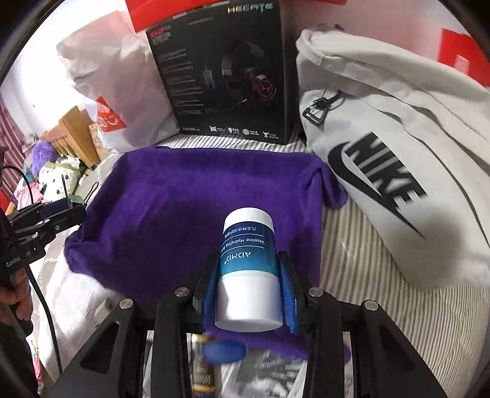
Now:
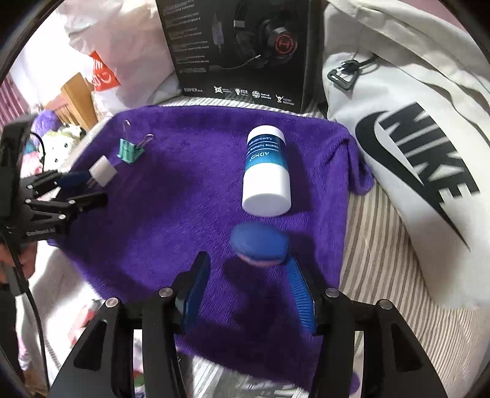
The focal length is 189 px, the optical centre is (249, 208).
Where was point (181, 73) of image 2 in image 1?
[179, 114]
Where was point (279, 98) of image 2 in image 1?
[266, 134]
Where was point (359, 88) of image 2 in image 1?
[329, 122]
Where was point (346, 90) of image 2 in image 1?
[318, 125]
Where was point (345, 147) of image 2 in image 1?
[319, 174]
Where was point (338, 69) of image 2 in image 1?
[312, 106]
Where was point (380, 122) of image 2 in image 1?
[345, 151]
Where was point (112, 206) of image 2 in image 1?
[137, 236]
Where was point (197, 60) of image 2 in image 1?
[193, 103]
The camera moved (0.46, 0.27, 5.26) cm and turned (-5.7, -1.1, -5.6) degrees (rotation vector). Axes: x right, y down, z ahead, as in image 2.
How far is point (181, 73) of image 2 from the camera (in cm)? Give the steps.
In image 1: (179, 114)
Lens distortion: too large to triangulate
Estimated depth ≈ 23.0 cm
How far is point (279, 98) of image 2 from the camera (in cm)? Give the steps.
In image 1: (266, 134)
Lens distortion: too large to triangulate
Estimated depth ≈ 21.6 cm
